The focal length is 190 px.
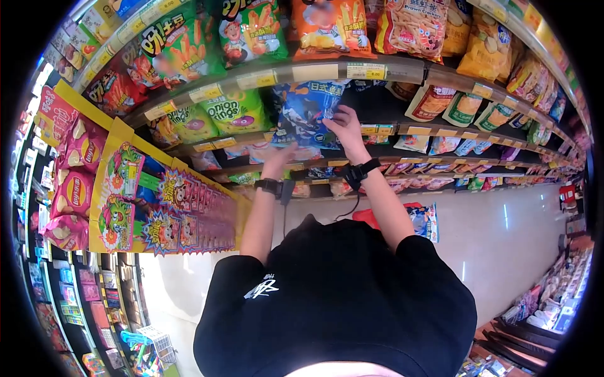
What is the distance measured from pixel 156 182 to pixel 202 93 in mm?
325

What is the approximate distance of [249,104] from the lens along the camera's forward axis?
424 millimetres

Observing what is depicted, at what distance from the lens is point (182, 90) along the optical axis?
339 millimetres

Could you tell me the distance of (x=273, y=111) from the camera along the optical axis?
58.0cm

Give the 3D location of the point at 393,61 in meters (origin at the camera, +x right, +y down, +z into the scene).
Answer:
(0.179, -0.266, 0.295)

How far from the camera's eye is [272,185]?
48.4 centimetres

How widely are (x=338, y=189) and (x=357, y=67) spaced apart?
3.290 ft

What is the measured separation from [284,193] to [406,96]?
0.51 metres

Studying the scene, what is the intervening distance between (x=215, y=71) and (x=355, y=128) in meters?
0.34

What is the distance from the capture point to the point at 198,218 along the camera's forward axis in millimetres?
665

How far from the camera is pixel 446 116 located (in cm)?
49.7

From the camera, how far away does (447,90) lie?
37.2 centimetres

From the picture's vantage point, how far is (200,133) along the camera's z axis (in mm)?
524

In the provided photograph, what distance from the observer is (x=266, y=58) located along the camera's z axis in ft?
1.00

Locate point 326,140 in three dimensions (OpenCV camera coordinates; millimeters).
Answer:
(58, -135, 492)

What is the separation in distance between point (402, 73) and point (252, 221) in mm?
462

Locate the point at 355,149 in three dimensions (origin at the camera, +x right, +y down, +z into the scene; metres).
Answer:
(0.117, -0.097, 0.425)
